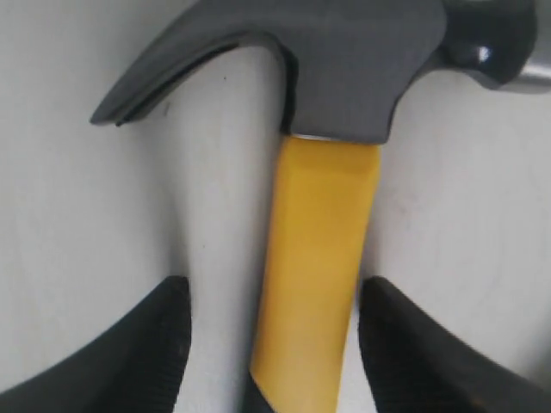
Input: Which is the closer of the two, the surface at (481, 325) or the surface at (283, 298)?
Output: surface at (283, 298)
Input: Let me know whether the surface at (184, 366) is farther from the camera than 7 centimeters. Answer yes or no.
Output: Yes.
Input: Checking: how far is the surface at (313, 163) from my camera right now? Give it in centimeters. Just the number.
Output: 10.0
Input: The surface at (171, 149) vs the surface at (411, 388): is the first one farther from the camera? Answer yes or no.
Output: Yes.
